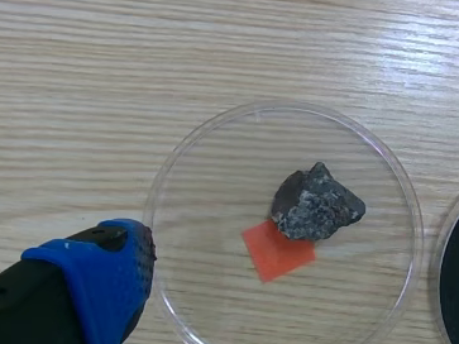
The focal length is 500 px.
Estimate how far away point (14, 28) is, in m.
0.17
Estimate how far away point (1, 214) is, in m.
0.17
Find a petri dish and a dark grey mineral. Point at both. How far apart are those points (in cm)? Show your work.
Petri dish: pixel (304, 324), depth ≈ 17.9 cm
Dark grey mineral: pixel (312, 205), depth ≈ 16.5 cm
Offset in the image plane ≈ 4.2 cm
Depth offset = 17.9 - 16.5 = 1.4 cm
Distance = sqrt(offset in the image plane^2 + depth offset^2) = sqrt(4.2^2 + 1.4^2) = 4.4 cm
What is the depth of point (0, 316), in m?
0.07
